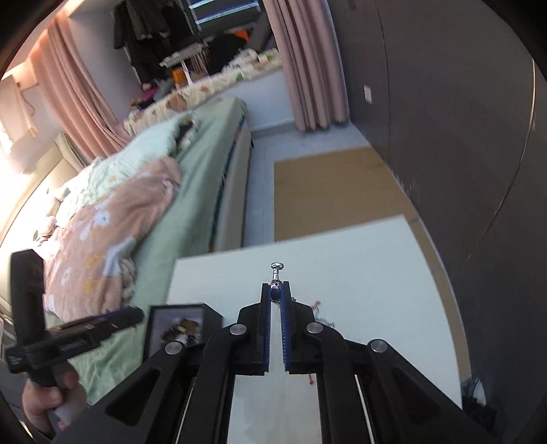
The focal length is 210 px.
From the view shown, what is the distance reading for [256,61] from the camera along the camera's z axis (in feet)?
4.031

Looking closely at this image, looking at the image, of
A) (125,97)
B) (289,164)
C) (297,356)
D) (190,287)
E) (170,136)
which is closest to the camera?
(297,356)

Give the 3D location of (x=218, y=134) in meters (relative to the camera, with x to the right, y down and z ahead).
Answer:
(-0.247, -0.454, 0.856)

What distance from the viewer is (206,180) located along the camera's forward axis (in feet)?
2.124

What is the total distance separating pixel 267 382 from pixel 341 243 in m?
0.240

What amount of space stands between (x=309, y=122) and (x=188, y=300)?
1.541 meters

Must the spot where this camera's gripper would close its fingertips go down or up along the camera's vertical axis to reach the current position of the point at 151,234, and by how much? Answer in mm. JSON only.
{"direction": "up", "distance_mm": 35}

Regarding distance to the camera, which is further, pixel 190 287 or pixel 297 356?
pixel 190 287

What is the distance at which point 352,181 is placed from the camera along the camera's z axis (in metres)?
1.068

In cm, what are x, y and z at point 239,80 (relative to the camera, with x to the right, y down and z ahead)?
(-26.1, -118.6, 128.5)

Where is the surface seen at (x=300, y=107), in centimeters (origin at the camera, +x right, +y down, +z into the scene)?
(20.0, -93.0, 133.9)

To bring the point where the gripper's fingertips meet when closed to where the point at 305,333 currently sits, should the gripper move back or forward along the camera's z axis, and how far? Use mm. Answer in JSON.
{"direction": "back", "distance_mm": 51}

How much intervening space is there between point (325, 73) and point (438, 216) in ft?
4.056

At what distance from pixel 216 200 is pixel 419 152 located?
85.1 cm

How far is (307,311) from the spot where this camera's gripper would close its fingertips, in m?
0.036

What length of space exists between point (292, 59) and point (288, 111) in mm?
495

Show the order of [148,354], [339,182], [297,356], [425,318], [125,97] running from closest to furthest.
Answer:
[297,356], [425,318], [148,354], [339,182], [125,97]

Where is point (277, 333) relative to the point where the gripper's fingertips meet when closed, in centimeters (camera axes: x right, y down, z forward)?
(0.4, 10.4, 14.3)

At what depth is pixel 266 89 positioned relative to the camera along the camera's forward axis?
1.361 metres

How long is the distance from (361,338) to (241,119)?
145.8 centimetres

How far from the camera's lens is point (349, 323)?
0.250m

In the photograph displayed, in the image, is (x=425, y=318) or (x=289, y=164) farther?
(x=289, y=164)

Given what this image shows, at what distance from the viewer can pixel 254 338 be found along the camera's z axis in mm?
79

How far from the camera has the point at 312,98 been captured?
4.266 ft

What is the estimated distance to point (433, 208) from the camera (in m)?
0.678

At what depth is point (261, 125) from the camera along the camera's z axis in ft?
5.299

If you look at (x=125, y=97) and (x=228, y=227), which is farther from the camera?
(x=125, y=97)
